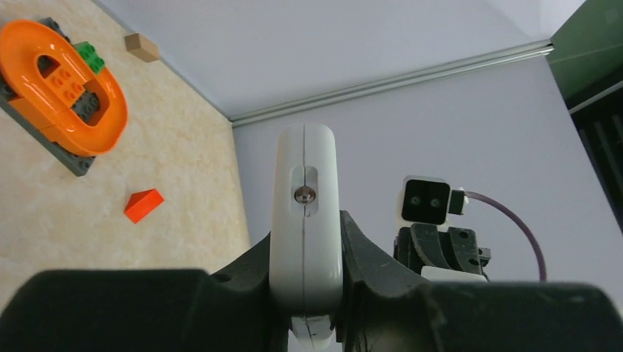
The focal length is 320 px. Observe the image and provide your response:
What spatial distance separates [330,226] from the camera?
0.081m

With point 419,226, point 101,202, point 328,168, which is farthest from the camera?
point 101,202

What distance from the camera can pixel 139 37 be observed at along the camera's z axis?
490 mm

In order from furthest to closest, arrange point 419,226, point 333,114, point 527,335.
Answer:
point 333,114 > point 419,226 > point 527,335

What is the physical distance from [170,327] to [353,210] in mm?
865

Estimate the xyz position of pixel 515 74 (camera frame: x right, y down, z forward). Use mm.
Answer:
(571, -293, 903)

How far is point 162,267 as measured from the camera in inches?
18.20

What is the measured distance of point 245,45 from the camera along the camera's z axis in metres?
0.648

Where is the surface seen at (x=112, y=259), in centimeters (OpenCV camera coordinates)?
(-24.1, 9.8, 37.0)

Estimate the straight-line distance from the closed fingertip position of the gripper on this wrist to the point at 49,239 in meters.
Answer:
0.301

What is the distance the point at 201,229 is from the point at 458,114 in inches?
29.24

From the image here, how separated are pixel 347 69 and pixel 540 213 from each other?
63.1cm

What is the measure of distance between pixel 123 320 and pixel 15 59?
0.370 metres

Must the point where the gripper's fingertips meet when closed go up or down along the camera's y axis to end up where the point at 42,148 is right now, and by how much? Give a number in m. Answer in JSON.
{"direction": "up", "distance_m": 0.047}

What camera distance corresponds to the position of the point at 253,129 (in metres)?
0.971

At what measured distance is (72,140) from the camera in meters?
0.318

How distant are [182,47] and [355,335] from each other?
65.7 centimetres

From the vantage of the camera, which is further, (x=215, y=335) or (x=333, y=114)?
(x=333, y=114)

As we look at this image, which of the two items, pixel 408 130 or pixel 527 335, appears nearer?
pixel 527 335

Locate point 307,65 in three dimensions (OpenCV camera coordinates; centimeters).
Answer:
(-2.3, -27.0, 77.4)

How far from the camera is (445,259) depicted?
24.7cm

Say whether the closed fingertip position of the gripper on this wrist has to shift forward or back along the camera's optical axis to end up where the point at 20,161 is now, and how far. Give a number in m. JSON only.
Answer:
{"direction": "forward", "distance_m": 0.141}

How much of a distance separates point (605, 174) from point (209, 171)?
262.9 centimetres

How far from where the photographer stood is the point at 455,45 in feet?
2.721

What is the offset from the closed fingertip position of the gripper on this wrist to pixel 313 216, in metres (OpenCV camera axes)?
(-0.001, -0.009, -0.068)

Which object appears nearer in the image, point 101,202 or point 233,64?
point 101,202

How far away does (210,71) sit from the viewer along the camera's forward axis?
0.703 m
